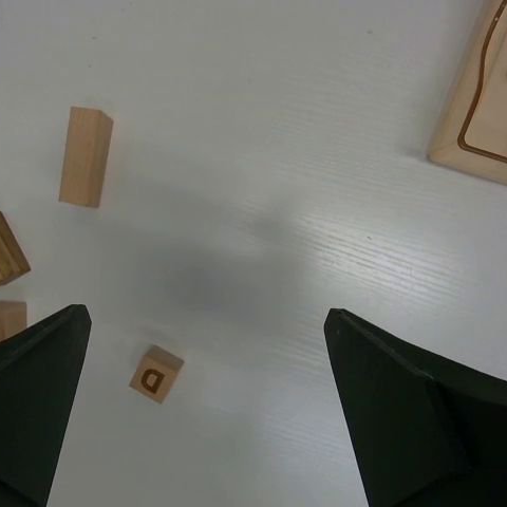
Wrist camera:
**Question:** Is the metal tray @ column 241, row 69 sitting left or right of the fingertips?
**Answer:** I can't spot any metal tray.

